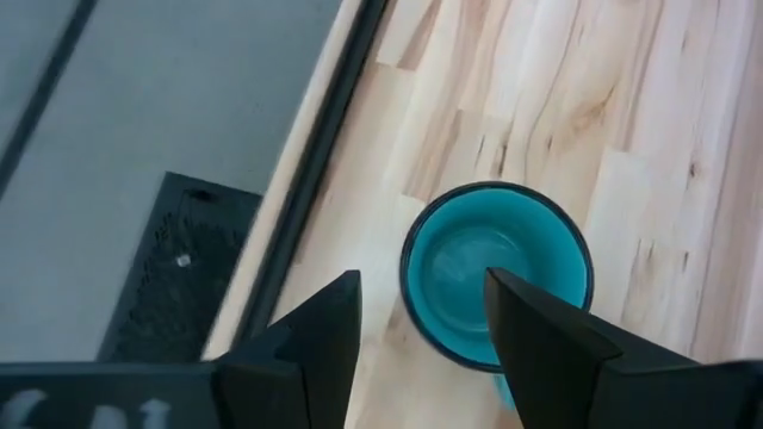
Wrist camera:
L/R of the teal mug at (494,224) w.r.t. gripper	Right
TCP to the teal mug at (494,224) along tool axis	0.18 m
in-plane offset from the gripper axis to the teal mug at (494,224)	0.07 m to the right, then 0.05 m down
